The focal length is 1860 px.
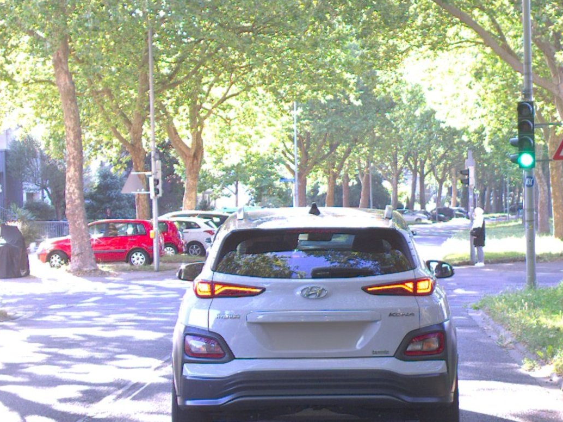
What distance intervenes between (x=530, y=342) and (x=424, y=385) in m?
10.4

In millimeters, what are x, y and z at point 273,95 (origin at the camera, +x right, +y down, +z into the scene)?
(-295, -4316, 70456)

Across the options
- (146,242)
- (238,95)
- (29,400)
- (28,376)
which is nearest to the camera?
(29,400)

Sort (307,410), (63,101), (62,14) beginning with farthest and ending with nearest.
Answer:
(63,101)
(62,14)
(307,410)

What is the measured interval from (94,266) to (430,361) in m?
43.0

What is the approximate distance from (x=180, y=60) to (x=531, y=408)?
52.6m

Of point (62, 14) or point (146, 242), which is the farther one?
point (146, 242)

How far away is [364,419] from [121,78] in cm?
4819

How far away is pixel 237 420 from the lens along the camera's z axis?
36.2 ft

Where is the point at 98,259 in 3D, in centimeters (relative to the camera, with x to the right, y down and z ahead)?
(-524, 139, 5370)

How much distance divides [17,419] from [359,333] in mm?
4341

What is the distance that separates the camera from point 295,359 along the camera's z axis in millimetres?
11045

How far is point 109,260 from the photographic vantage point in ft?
176

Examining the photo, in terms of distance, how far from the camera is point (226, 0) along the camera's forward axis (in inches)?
2327

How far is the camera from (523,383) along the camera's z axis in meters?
16.7

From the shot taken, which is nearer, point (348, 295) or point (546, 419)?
point (348, 295)

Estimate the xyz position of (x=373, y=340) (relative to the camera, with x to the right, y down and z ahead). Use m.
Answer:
(0.54, 0.76, 11.02)

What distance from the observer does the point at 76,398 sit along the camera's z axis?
16009 millimetres

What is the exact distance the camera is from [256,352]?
11.1 metres

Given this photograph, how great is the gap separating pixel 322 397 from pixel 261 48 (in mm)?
57433

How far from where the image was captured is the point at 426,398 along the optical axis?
36.4 ft

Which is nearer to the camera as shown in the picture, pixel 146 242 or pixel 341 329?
pixel 341 329

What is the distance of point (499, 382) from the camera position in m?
16.8
